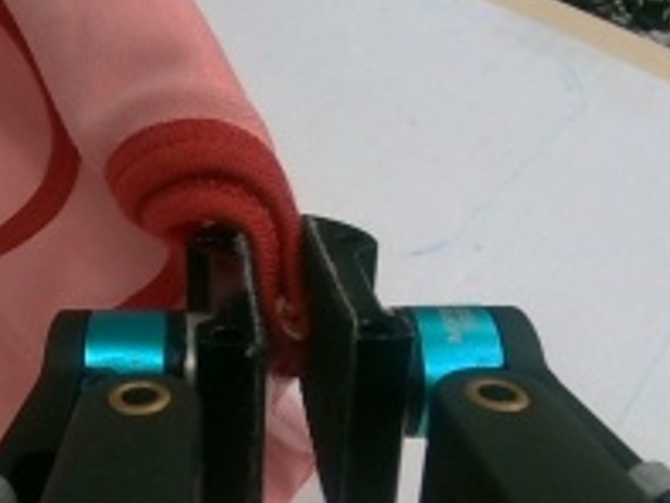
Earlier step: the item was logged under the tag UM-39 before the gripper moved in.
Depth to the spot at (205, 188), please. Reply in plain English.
The camera is separated from the spot at (205, 188) by 11.5 centimeters.

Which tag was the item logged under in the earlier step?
The item was logged under the tag UM-39.

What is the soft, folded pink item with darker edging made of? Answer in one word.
Fabric

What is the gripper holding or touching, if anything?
The gripper is holding the red edge of a piece of pink fabric.

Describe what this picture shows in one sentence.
A black gripper with bright blue metallic parts pinches the red edge of a pink cloth over a white surface.

